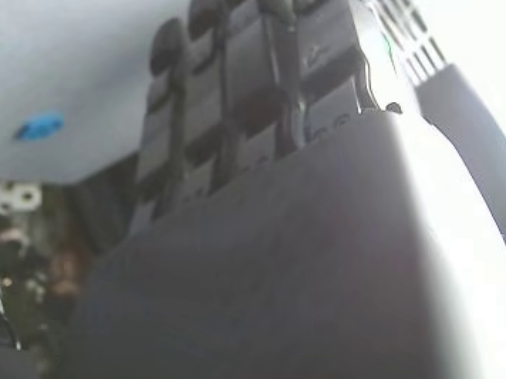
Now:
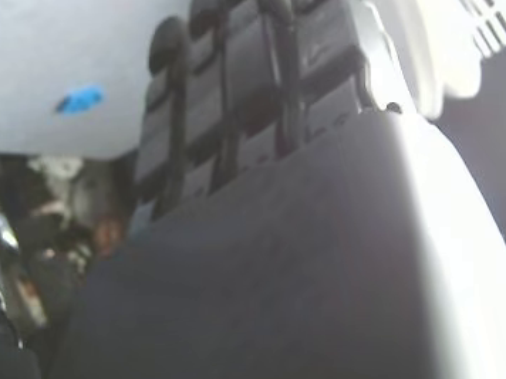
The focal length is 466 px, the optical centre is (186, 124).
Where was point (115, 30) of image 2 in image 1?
[75, 61]
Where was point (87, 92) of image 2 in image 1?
[47, 119]
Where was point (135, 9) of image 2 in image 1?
[94, 41]
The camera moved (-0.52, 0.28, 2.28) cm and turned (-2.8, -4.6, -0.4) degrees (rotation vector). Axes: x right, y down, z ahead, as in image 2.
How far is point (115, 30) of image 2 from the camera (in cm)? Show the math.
In image 1: (75, 61)
Lens distortion: small
Corrected for the turn = (75, 61) rotated by (2.8, 4.6, 0.4) degrees = (114, 38)
Shift in y = 38 − 30 = 8 px, too small to triangulate
Estimated depth ≈ 39.7 cm
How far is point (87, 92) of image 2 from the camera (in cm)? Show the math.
In image 1: (47, 119)
Lens distortion: small
Corrected for the turn = (47, 119) rotated by (2.8, 4.6, 0.4) degrees = (87, 96)
Shift in y = 96 − 92 = 4 px, too small to triangulate
Estimated depth ≈ 49.9 cm
